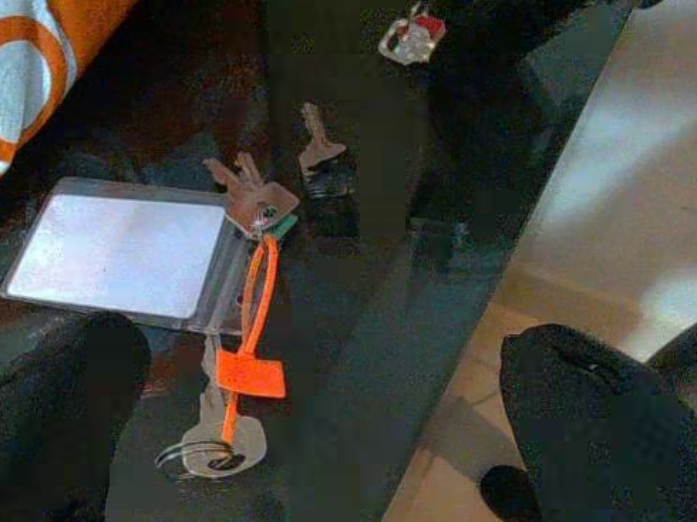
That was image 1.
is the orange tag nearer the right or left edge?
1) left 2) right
1)
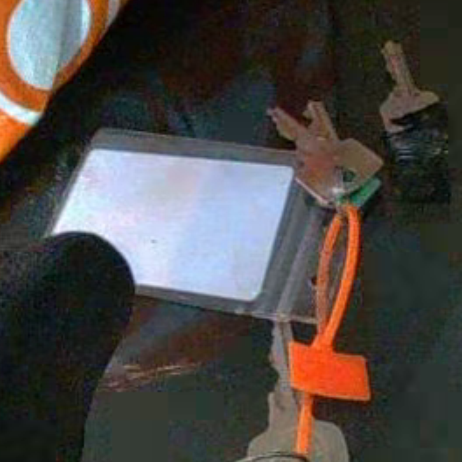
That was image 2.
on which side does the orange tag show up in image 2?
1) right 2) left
1)
